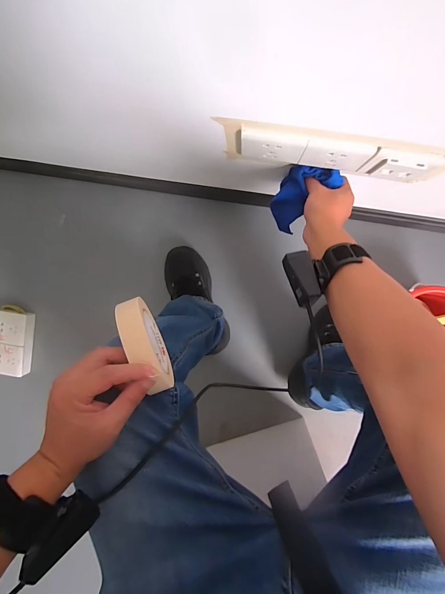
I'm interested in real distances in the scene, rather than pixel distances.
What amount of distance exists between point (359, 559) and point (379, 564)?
0.02 m

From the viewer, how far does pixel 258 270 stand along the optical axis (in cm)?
81.8

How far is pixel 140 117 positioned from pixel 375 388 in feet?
2.68

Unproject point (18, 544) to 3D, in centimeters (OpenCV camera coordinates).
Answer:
(-17.1, 20.6, 25.6)

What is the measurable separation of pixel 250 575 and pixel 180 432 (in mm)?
163

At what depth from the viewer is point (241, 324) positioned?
83.3 cm

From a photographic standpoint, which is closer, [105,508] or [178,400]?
[105,508]

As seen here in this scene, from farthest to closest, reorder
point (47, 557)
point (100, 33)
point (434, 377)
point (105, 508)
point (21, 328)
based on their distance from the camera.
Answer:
1. point (21, 328)
2. point (100, 33)
3. point (105, 508)
4. point (47, 557)
5. point (434, 377)

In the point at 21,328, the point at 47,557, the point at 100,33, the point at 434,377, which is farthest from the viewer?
the point at 21,328

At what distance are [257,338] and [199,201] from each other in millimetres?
393

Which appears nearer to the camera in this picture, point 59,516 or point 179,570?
point 59,516

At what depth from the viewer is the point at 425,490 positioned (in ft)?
0.71

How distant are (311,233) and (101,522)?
0.43 metres

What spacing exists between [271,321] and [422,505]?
1.994 feet

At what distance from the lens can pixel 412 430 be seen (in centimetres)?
23.8

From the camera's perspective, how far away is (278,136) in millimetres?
397

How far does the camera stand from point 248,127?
389 mm

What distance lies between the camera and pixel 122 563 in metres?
0.33

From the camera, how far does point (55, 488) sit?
27.3cm

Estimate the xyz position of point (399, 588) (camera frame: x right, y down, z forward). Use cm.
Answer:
(17.3, 28.5, 29.9)

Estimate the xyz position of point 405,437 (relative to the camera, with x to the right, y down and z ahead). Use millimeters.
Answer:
(144, 111, 242)

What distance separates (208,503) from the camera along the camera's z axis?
0.36 metres

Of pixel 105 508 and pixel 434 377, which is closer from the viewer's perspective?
pixel 434 377
